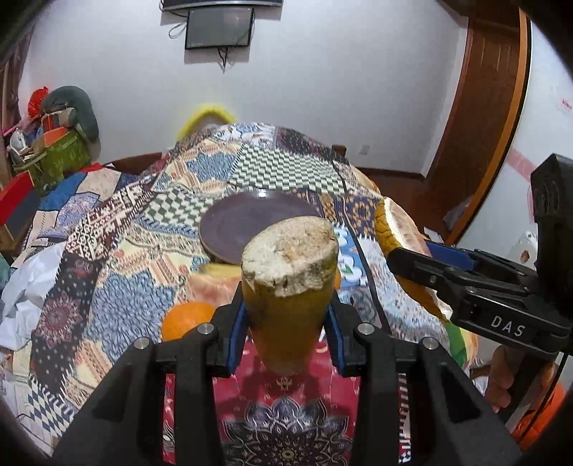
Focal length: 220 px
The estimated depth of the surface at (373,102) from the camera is 1.42 meters.
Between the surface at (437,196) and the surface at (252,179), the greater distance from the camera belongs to the surface at (437,196).
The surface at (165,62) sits 0.91 meters from the camera.
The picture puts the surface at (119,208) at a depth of 0.32 meters.
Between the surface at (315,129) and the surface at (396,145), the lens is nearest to the surface at (315,129).
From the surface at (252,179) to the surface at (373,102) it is 1.50 meters.
